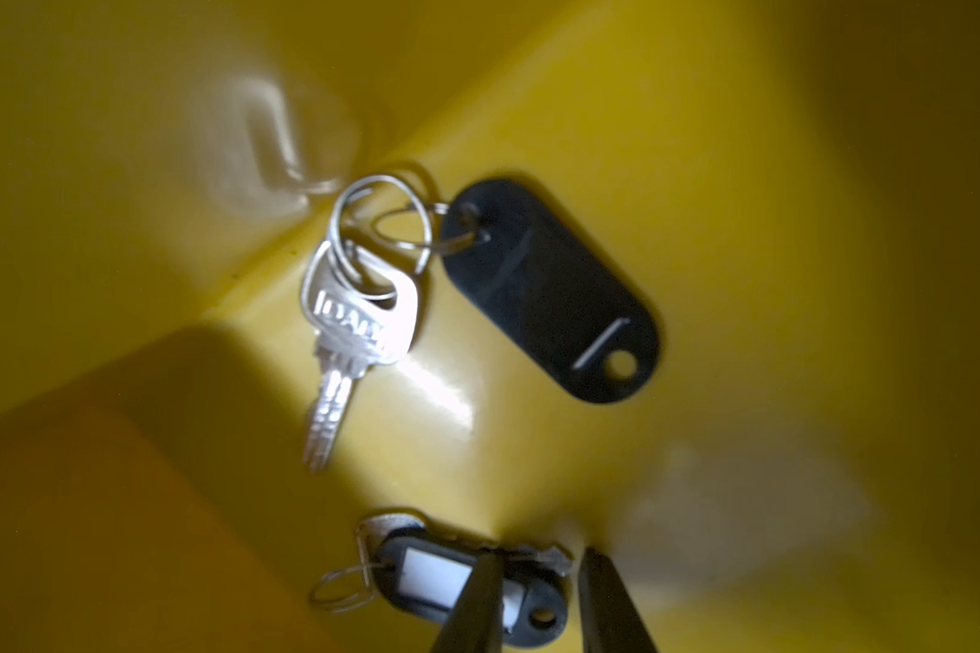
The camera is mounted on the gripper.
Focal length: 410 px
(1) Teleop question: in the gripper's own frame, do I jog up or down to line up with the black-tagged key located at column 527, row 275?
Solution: up
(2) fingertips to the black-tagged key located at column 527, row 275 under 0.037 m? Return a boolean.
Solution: false
